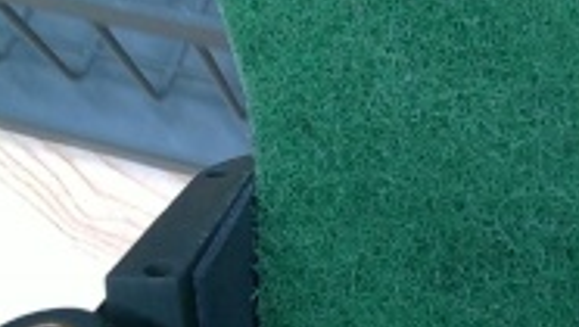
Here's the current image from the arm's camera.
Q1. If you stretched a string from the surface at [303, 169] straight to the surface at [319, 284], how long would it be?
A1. 14 mm

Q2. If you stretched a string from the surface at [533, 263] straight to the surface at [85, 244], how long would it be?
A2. 200 mm

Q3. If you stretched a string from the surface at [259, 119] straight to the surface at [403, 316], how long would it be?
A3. 29 mm

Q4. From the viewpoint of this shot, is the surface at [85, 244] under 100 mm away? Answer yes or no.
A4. no

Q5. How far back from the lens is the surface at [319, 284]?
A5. 80 mm

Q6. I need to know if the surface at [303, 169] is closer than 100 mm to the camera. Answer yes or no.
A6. yes

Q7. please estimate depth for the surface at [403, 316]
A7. 76 mm

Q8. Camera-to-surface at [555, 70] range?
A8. 76 mm

